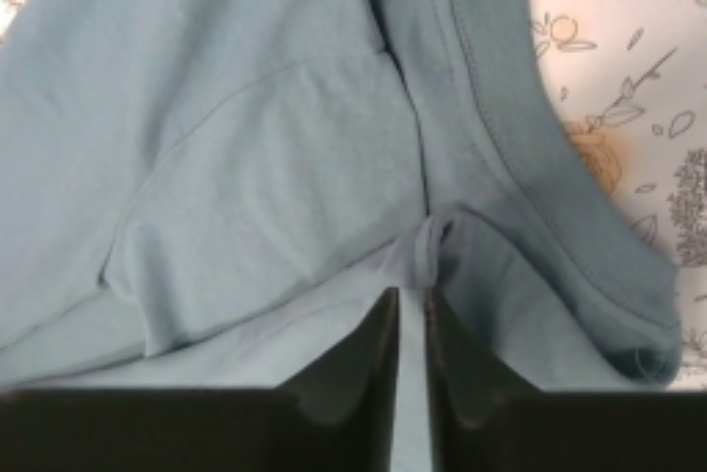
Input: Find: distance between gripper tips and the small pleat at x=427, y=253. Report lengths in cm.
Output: about 3.3 centimetres
